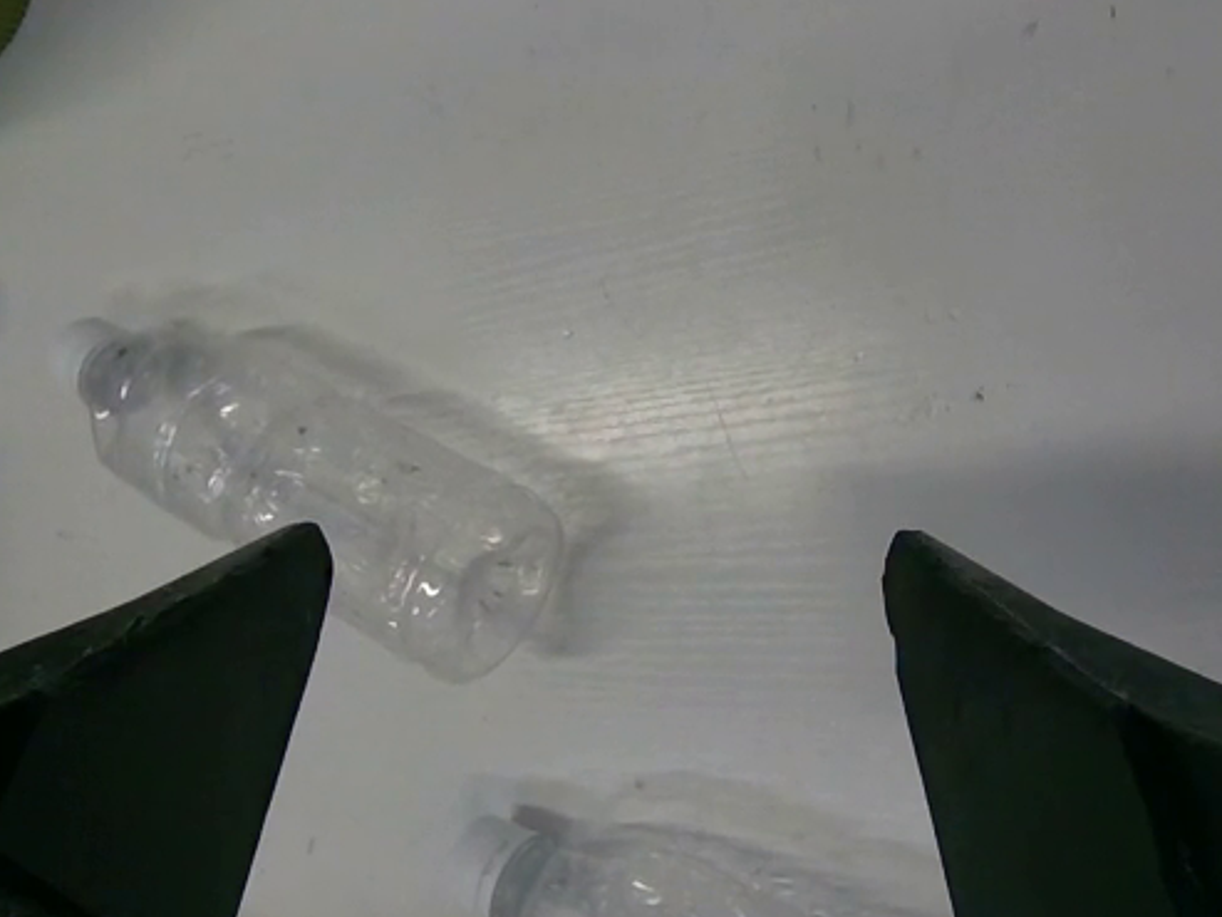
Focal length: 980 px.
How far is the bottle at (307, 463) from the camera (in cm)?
35.1
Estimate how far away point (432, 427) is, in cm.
33.7
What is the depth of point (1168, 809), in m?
0.07
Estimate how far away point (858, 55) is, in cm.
27.3
